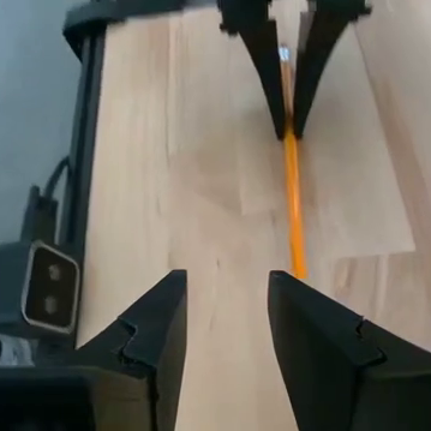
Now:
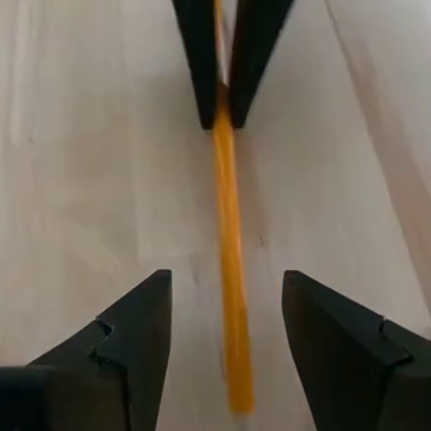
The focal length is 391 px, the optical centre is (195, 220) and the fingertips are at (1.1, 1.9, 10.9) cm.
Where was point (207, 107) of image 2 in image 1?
[279, 124]
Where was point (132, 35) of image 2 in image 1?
[236, 83]
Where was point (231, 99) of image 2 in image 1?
[294, 118]
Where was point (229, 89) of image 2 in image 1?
[293, 113]
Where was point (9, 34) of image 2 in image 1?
[164, 90]
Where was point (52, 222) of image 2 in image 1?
[193, 199]
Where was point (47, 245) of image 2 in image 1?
[192, 211]
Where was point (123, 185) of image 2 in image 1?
[232, 177]
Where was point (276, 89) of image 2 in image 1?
[324, 111]
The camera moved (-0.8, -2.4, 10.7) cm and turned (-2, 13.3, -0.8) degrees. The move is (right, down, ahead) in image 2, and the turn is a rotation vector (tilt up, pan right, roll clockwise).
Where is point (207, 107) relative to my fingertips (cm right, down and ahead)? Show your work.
Match in image 1: (279, 124)
Lens distortion: small
Without the rotation = (279, 124) rotated by (2, -13.3, 0.8) degrees = (189, 112)
Disparity in x = 189 - 207 = -18 px
Pixels from centre = 189 - 195 = -6 px
Depth = (focal length * move right - pixels from centre * move ahead) / disparity = (391 * (-0.8) - (-6) * 10.7) / (-18) = (-312.8 - (-64.2)) / (-18) = -248.6 / (-18) = 13.8 cm
Right of the camera = (x - centre x) * depth / focal length = (207 - 195) * 13.8 / 391 = 0.4 cm
Down from the camera = (y - centre y) * depth / focal length = (107 - 220) * 13.8 / 391 = -4.0 cm
From the fingertips = (right, down, depth) - fingertips = (0.4, -4.0, 13.8) - (1.1, 1.9, 10.9) = (-0.7, -5.9, 2.9) cm
If I closed now, would that point be between the fingertips? no
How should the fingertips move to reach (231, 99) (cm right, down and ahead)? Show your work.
Match in image 1: (294, 118)
Lens distortion: small
Without the rotation = (294, 118) rotated by (2, -13.3, 0.8) degrees = (203, 107)
Disparity in x = 203 - 231 = -28 px
Pixels from centre = 203 - 195 = 8 px
Depth = (focal length * move right - pixels from centre * move ahead) / disparity = (391 * (-0.8) - 8 * 10.7) / (-28) = (-312.8 - 85.6) / (-28) = -398.4 / (-28) = 14.2 cm
Right of the camera = (x - centre x) * depth / focal length = (231 - 195) * 14.2 / 391 = 1.3 cm
Down from the camera = (y - centre y) * depth / focal length = (99 - 220) * 14.2 / 391 = -4.4 cm
From the fingertips = (right, down, depth) - fingertips = (1.3, -4.4, 14.2) - (1.1, 1.9, 10.9) = (0.2, -6.3, 3.3) cm
If I closed now, would that point be between the fingertips? no
